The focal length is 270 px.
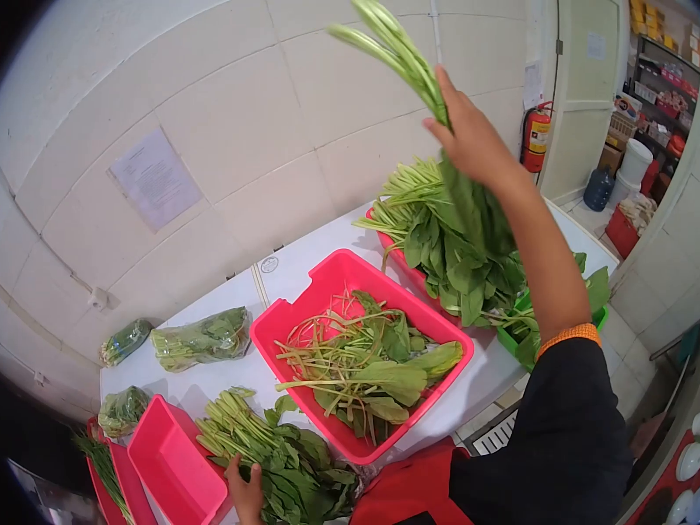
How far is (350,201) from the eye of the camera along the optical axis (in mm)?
1060

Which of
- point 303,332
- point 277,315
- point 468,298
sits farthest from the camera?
point 303,332

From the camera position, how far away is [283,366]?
636 millimetres

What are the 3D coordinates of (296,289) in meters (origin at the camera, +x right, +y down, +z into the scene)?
(-0.180, 0.089, 0.887)

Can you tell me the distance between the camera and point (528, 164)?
133.6cm

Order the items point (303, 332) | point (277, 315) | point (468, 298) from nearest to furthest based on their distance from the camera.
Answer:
point (468, 298)
point (277, 315)
point (303, 332)

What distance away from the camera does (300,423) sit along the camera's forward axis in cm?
61.7

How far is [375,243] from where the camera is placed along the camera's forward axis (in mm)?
921

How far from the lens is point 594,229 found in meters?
1.744

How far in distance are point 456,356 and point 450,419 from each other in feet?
0.580

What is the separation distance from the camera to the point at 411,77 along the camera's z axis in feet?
0.903

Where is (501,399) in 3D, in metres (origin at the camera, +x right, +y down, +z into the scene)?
(0.375, 0.350, 0.538)

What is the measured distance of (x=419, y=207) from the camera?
2.160 ft

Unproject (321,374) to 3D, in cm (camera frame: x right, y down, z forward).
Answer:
(-7.2, 27.0, 61.2)

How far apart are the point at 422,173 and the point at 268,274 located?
0.633 m

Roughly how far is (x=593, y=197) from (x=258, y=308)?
2.940 m

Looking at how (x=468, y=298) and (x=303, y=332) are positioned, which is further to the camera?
(x=303, y=332)

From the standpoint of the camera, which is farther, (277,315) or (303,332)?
(303,332)

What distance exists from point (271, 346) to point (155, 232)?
582mm

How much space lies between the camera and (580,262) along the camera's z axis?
0.551 m

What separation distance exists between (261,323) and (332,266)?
243 millimetres

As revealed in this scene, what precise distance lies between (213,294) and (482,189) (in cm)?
103.4
